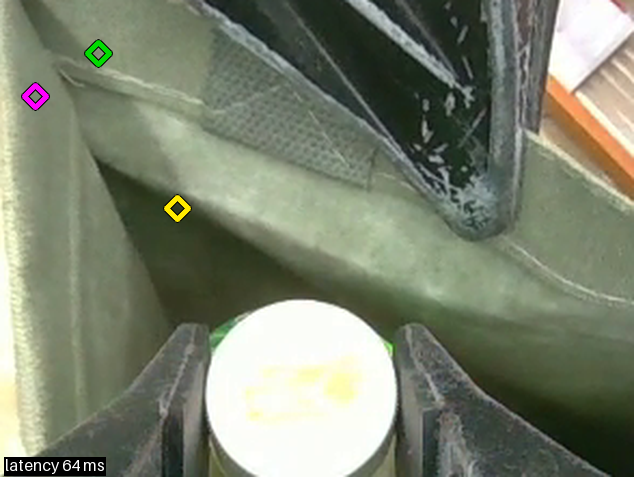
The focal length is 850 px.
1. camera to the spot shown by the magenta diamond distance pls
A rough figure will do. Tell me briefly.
Roughly 166 mm.
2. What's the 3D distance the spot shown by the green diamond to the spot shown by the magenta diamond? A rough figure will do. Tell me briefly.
Around 19 mm.
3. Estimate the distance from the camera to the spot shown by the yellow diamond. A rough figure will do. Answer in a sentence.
It's about 211 mm away.
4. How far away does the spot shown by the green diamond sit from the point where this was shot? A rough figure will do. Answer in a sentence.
The camera is 179 mm from the spot shown by the green diamond.
